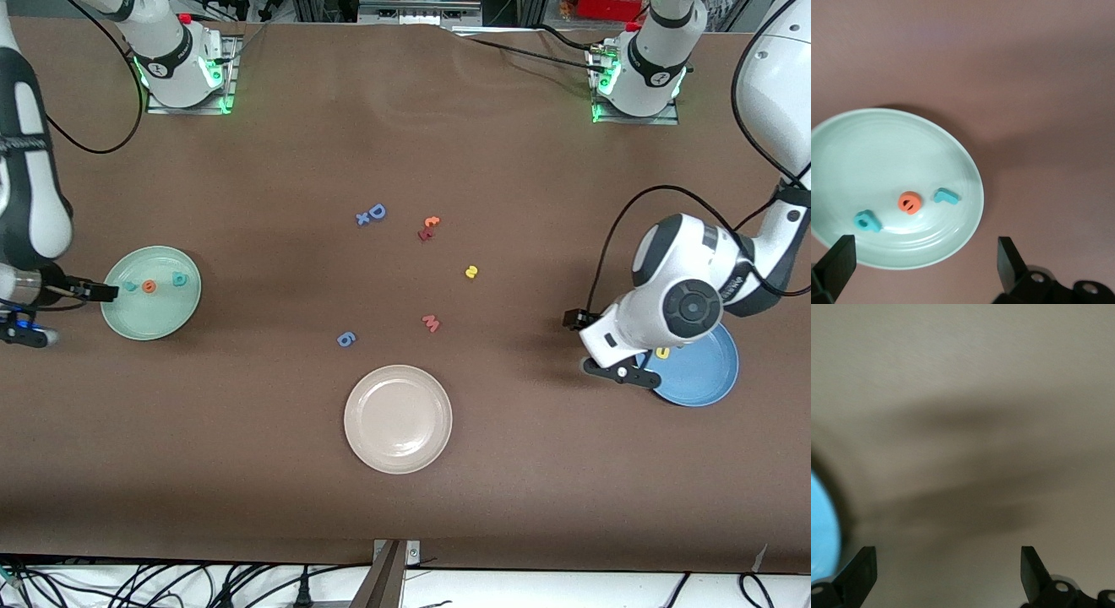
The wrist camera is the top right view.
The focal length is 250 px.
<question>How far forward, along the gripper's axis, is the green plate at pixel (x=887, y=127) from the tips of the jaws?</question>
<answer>8.3 centimetres</answer>
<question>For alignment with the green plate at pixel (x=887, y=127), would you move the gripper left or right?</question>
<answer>left</answer>
